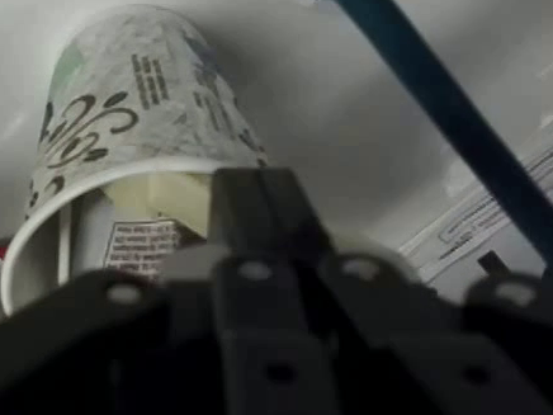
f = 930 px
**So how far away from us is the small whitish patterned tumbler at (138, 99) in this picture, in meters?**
Roughly 0.260 meters from the viewpoint.

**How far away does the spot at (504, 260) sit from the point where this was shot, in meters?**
0.429 meters, roughly.

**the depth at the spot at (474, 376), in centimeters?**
10.5 centimeters or so.

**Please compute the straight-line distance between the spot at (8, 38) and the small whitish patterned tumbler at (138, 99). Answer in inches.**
They're about 3.4 inches apart.

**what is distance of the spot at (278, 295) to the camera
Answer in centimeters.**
That's 12.6 centimeters.

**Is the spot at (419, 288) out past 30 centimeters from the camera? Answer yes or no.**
no

